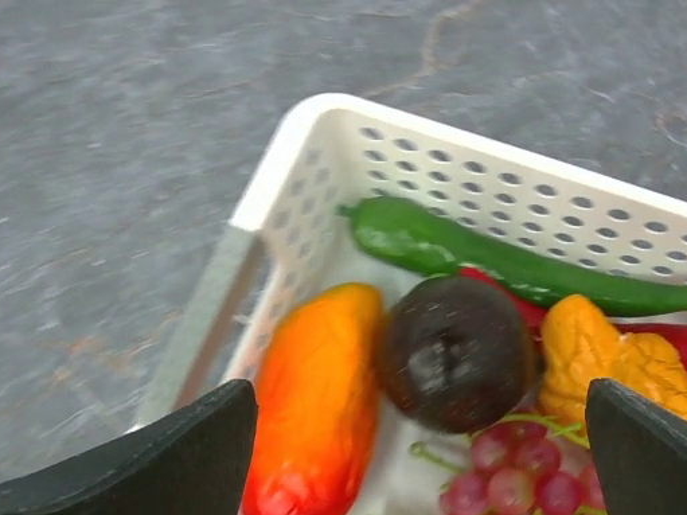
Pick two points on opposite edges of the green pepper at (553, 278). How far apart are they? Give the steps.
True size ≈ 15.4 cm
Endpoints: (343, 216), (671, 313)
Size in the image = √((671 - 343)² + (313 - 216)²) = 342 px
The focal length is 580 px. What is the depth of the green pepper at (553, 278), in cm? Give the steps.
Distance from the camera = focal length · true size / size in the image = 580 · 15.4 / 342 = 26.1 cm
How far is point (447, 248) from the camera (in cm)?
26.9
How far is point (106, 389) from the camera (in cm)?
28.5
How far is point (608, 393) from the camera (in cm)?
13.4
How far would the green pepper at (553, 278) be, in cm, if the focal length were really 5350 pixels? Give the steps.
Distance from the camera = focal length · true size / size in the image = 5350 · 15.4 / 342 = 240.9 cm
